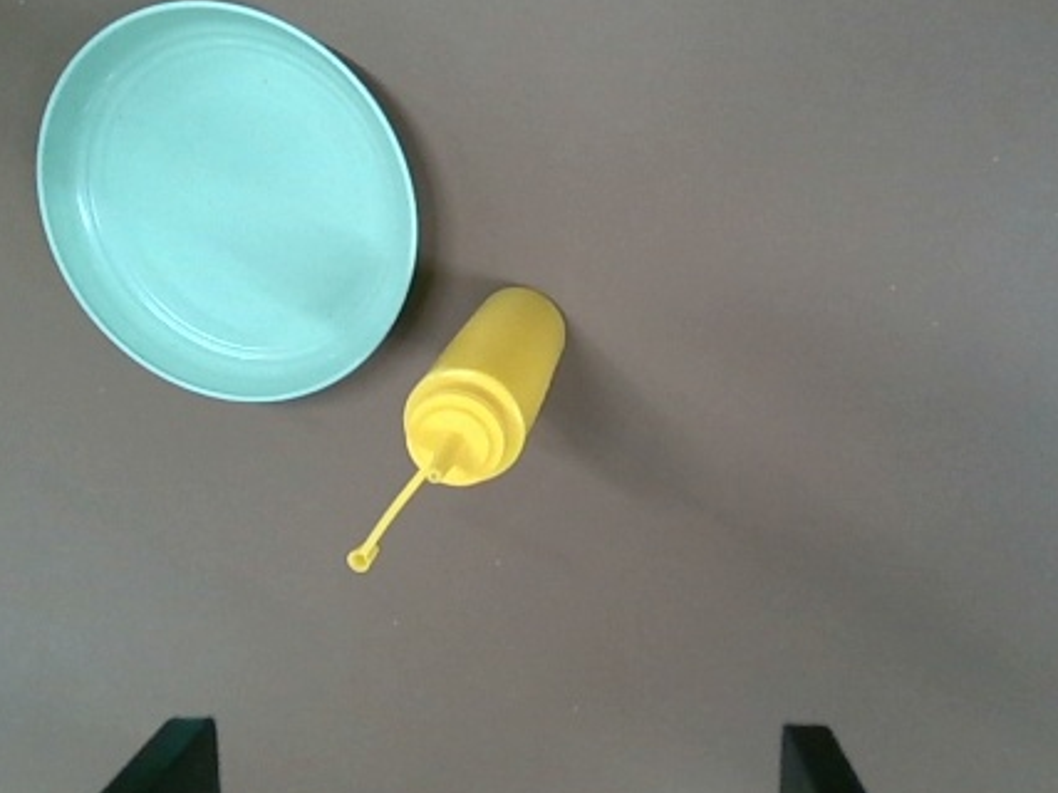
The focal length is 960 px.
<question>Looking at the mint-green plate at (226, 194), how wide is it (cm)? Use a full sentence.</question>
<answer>The breadth of the mint-green plate at (226, 194) is about 19.7 centimeters.</answer>
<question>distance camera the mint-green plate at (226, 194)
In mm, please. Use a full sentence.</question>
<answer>The z-distance from the camera to the mint-green plate at (226, 194) is 492 millimeters.</answer>
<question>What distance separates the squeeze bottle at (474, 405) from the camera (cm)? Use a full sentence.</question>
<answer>The estimated depth of the squeeze bottle at (474, 405) from the camera is 36.2 centimeters.</answer>
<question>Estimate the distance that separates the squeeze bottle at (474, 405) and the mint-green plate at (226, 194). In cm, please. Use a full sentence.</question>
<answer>The mint-green plate at (226, 194) lies at a distance from the squeeze bottle at (474, 405) of about 21.9 centimeters.</answer>
